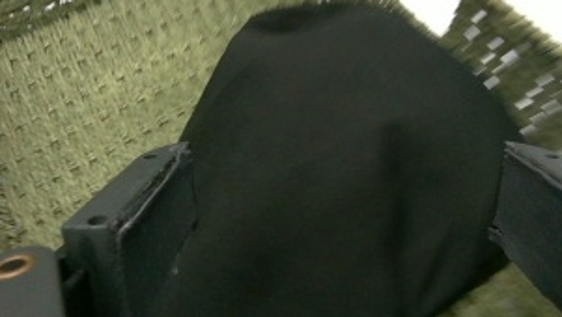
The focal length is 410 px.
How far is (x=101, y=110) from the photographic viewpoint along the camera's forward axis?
0.282 m

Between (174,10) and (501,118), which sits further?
(174,10)

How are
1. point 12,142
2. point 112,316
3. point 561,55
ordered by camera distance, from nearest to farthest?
1. point 112,316
2. point 561,55
3. point 12,142

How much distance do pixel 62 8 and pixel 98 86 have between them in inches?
3.33

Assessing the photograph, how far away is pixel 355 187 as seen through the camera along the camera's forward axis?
7.35 inches

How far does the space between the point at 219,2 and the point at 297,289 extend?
0.227 meters

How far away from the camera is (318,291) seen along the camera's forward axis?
0.185 m

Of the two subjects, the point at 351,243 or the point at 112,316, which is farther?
the point at 351,243

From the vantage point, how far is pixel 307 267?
0.615 ft

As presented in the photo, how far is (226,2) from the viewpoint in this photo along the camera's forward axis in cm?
31.2

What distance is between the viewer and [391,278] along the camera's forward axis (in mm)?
182

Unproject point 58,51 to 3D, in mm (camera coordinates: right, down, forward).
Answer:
(-162, -79, 306)

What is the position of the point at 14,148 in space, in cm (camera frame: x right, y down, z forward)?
(-17.2, -0.7, 27.6)

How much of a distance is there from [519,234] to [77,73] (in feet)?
0.978

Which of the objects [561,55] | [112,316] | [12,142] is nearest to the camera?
[112,316]

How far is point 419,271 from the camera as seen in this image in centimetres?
18.3

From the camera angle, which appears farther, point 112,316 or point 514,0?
point 514,0

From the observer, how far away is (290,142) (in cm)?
20.4

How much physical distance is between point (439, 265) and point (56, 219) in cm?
21.7

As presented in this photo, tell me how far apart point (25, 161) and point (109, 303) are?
0.242 m

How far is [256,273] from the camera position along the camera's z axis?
0.191 meters

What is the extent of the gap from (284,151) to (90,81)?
17.1 centimetres

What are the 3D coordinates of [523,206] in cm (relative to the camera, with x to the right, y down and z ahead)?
(5.3, 1.1, 8.5)
